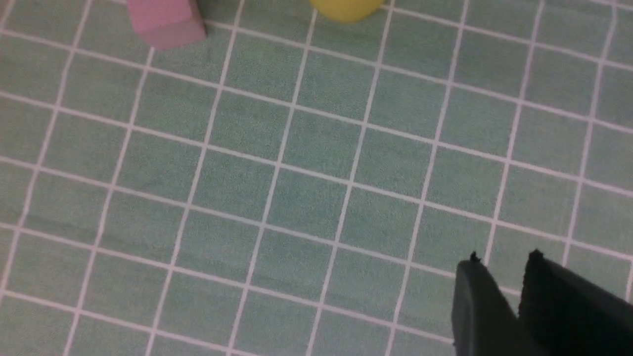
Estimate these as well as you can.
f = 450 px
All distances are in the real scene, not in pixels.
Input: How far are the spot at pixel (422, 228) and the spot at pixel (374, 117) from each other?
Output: 7.9 cm.
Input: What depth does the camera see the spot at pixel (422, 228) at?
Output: 29.1 cm.
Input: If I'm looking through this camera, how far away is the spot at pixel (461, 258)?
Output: 29.0 cm.
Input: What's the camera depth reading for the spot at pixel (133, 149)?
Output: 30.7 cm.
